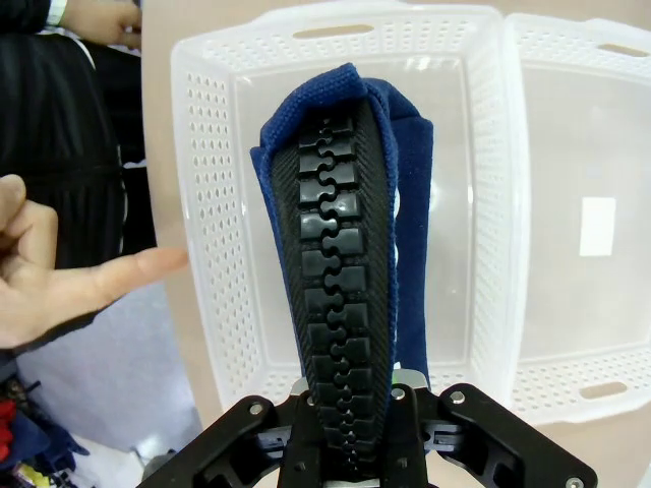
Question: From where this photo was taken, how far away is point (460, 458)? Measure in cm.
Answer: about 9.4 centimetres

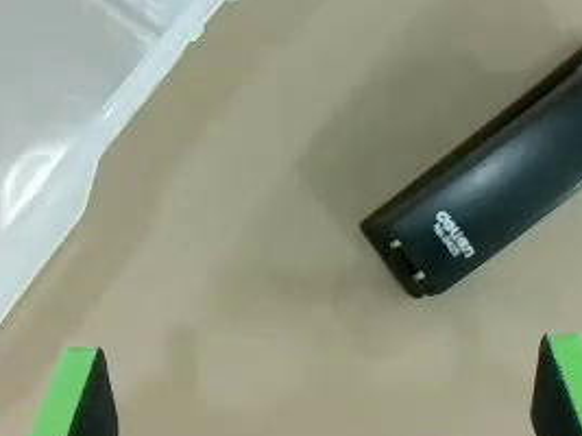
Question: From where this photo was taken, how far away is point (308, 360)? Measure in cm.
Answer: about 26.1 centimetres

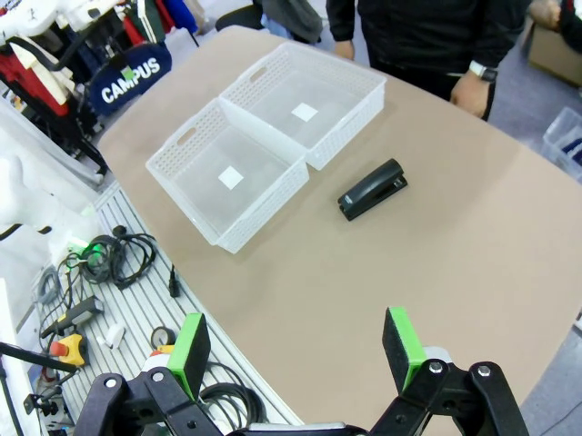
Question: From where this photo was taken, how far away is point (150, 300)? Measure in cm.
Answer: about 75.0 centimetres

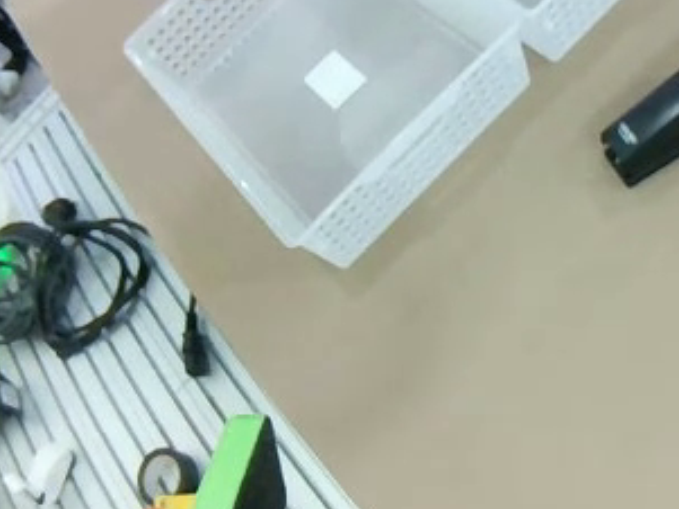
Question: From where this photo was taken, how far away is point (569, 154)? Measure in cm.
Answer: about 53.3 centimetres

